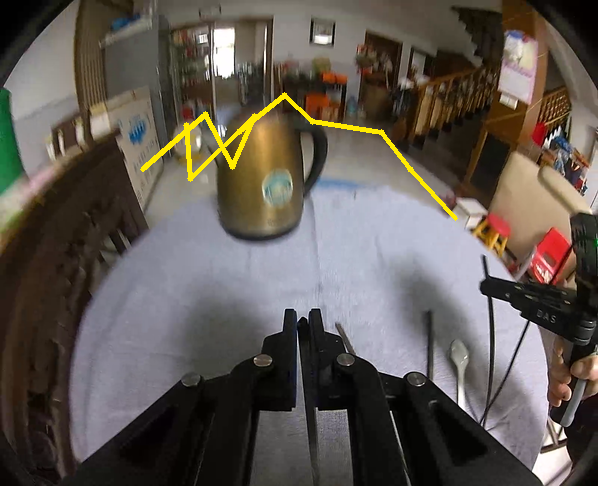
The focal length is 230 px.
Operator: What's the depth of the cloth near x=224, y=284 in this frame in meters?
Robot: 0.330
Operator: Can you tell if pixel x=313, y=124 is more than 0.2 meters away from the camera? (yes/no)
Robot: Yes
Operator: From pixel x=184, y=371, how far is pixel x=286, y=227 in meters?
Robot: 0.285
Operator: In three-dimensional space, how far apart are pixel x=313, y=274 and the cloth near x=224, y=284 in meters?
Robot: 0.136
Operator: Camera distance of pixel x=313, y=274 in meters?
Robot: 0.352
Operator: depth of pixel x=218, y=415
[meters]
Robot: 0.052
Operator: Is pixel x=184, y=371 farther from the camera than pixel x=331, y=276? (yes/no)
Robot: No
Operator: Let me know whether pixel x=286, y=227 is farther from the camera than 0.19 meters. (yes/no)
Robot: Yes
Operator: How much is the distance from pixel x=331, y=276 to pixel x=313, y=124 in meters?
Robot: 0.292
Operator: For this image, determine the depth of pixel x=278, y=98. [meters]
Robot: 3.343
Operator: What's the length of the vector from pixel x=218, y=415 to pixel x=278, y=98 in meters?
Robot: 4.356
